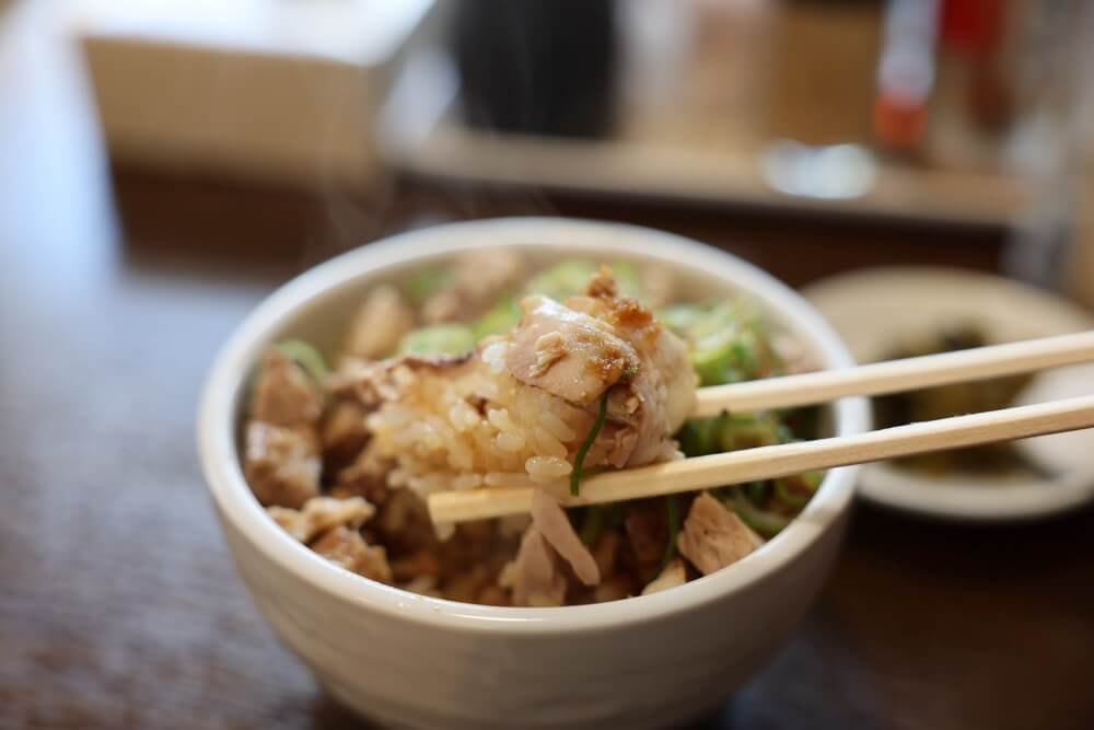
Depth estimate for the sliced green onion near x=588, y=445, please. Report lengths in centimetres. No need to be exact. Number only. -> 31
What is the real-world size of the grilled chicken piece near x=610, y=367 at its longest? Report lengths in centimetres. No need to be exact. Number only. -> 4
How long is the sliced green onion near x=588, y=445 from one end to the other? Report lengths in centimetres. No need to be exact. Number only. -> 2
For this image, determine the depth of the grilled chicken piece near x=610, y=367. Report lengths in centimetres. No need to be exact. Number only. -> 30
